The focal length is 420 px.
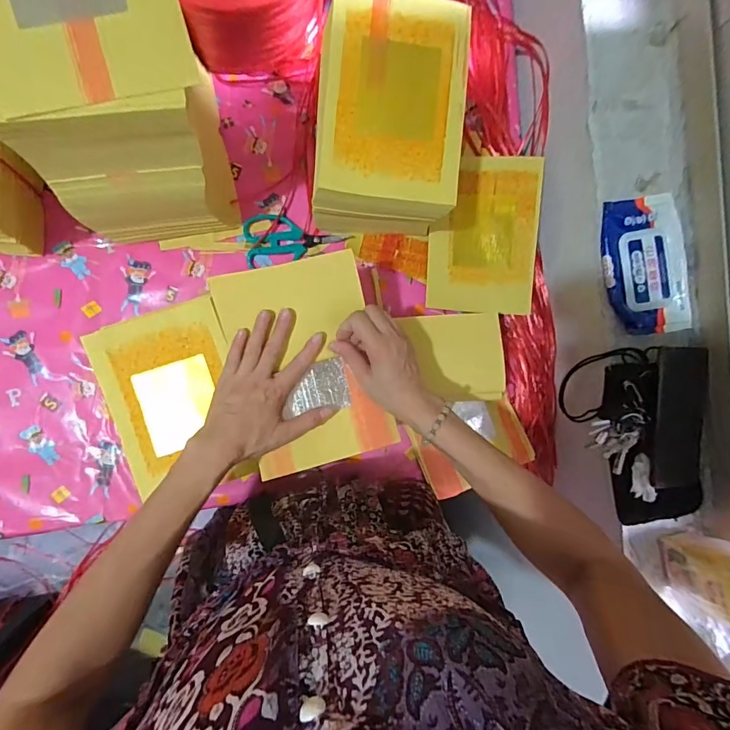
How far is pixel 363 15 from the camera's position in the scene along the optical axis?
1.512 feet

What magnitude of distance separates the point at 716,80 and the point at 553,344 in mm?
356

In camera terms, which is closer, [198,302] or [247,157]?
[198,302]

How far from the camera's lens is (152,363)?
0.513 m

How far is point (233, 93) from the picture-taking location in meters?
0.599

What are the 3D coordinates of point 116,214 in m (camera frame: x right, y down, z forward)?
(-0.295, -0.179, 0.491)

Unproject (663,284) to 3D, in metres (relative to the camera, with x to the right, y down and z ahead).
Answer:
(0.371, -0.100, 0.524)

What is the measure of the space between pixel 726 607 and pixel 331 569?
446 mm

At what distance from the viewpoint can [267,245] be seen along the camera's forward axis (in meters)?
0.599

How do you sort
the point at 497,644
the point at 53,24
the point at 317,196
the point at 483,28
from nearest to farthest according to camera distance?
the point at 497,644 < the point at 53,24 < the point at 317,196 < the point at 483,28

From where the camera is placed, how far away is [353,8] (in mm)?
459

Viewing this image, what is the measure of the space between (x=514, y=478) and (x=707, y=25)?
574mm

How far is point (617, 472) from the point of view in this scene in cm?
51.6

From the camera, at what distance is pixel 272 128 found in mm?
604

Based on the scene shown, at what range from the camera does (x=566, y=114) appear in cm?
57.6

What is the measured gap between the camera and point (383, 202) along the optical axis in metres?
0.486

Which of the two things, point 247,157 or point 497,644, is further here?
point 247,157

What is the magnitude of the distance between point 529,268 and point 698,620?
1.587ft

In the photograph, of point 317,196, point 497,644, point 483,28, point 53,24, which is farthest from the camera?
point 483,28

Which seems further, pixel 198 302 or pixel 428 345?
pixel 428 345

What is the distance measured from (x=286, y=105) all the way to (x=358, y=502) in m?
0.560

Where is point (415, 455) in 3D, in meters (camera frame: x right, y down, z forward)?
(0.076, 0.136, 0.631)

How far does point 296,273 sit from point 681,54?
55.0cm
